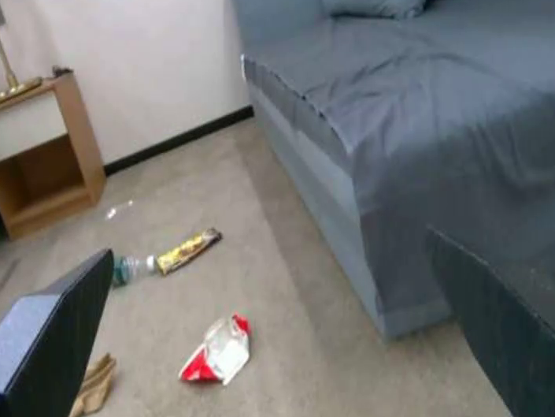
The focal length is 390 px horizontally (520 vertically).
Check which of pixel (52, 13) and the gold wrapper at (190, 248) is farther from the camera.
Pixel (52, 13).

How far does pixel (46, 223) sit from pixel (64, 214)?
0.08 m.

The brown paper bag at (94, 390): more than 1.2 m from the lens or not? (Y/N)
N.

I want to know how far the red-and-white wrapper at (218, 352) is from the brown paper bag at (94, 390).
0.27 m.

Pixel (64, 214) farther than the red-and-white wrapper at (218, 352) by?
0.90 m.

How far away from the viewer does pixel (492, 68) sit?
0.71 m.

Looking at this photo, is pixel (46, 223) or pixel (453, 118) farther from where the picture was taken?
Pixel (46, 223).

